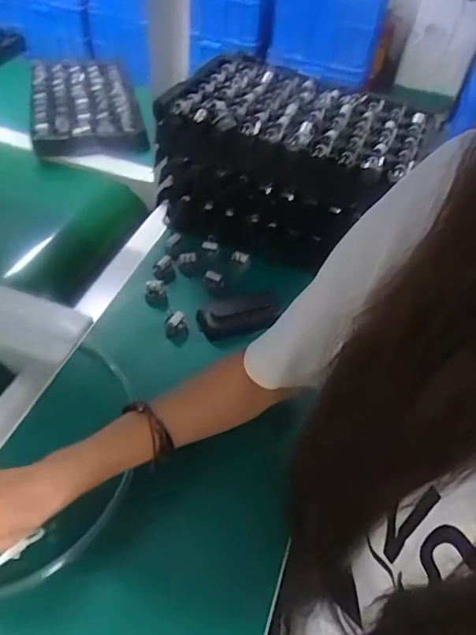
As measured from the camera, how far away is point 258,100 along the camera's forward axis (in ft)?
2.18

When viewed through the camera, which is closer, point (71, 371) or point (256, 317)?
point (71, 371)

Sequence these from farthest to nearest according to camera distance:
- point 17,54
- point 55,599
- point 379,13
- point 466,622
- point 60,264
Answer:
point 379,13
point 17,54
point 60,264
point 55,599
point 466,622

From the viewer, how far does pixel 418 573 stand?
267mm

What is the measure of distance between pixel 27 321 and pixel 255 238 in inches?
12.62

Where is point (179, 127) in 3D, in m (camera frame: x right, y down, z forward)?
(-0.076, -0.245, 0.623)

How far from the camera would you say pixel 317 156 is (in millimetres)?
582

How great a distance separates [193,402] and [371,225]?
0.24 meters

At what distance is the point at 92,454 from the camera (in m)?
0.40

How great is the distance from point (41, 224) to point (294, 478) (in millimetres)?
693

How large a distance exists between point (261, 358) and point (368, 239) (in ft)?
0.51

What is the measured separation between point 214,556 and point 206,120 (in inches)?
19.55

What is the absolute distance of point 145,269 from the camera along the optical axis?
26.17 inches

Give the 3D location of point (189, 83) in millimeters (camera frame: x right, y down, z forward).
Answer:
(-66, -319, 659)

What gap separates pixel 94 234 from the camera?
2.656 ft

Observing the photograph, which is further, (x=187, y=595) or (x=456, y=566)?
(x=187, y=595)

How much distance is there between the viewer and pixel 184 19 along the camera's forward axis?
71.1 centimetres

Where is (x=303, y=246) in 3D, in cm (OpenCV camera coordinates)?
(9.1, -10.0, 67.7)

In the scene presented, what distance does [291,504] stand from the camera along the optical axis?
38.6cm

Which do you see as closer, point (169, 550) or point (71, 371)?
point (169, 550)

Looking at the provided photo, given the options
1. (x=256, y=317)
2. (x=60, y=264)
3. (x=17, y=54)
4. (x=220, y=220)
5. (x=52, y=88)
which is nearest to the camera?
(x=256, y=317)

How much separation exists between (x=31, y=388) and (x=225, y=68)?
52.1 centimetres

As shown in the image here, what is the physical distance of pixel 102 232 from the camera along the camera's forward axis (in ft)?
2.69
